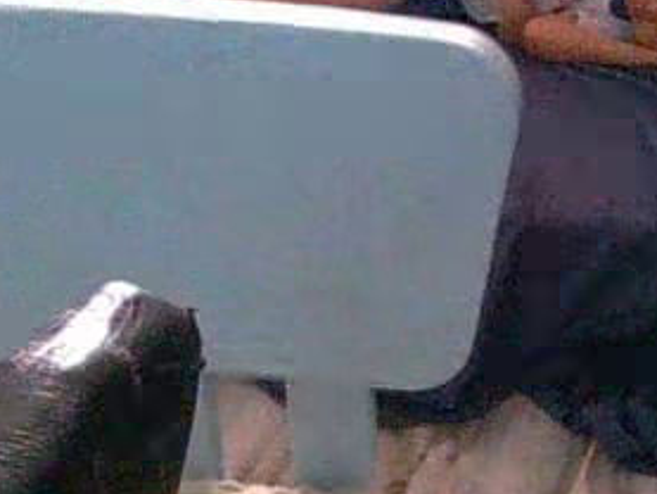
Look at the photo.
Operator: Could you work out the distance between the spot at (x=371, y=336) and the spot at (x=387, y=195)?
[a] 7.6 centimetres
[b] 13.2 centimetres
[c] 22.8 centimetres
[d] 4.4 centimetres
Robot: a
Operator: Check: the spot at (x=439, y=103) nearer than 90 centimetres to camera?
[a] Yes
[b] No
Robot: a
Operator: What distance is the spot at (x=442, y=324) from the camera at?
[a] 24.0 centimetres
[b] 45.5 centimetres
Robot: b
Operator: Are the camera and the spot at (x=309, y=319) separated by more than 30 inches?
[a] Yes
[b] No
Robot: b
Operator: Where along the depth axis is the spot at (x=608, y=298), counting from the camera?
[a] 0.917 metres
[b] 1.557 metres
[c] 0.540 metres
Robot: a
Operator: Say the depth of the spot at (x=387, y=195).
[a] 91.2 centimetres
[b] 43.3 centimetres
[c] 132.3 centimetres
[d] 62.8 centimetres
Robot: b
